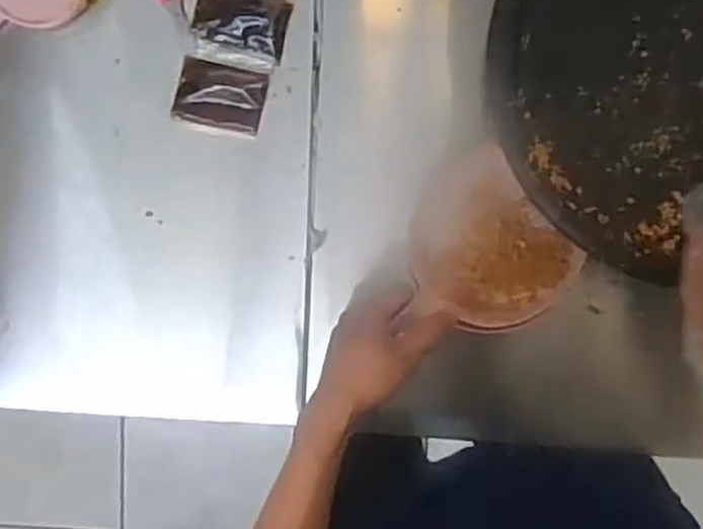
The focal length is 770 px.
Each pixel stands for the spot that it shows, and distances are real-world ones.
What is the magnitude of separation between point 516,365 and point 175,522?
0.816 meters

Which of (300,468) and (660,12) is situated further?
(660,12)

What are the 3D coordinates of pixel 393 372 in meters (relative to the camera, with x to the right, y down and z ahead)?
(0.033, 0.084, 0.607)

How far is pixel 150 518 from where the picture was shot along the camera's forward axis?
1.633m

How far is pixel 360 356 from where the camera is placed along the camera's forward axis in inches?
23.56

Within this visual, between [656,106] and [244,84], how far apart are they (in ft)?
1.133

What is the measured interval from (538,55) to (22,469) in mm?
1518

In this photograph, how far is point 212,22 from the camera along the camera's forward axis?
0.675 meters

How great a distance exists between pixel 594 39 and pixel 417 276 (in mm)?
236

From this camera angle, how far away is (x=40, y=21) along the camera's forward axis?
69.7 centimetres

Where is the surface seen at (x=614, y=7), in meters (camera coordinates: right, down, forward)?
(0.208, -0.203, 0.604)

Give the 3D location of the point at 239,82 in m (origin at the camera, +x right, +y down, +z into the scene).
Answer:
(-0.098, -0.160, 0.680)

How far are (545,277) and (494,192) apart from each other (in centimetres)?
8.4

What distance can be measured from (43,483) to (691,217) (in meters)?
1.543

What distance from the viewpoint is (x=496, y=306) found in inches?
25.77

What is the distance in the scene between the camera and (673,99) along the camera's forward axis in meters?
0.604

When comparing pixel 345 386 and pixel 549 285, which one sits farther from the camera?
pixel 549 285

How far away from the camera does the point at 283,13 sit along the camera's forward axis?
666 mm

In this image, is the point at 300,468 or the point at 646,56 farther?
the point at 646,56

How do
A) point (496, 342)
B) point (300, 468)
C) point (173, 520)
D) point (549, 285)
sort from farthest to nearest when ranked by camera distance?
point (173, 520) > point (496, 342) > point (549, 285) > point (300, 468)

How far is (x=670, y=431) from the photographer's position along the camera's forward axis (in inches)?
31.30

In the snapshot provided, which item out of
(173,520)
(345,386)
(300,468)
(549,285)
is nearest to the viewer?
(300,468)

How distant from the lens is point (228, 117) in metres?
0.692
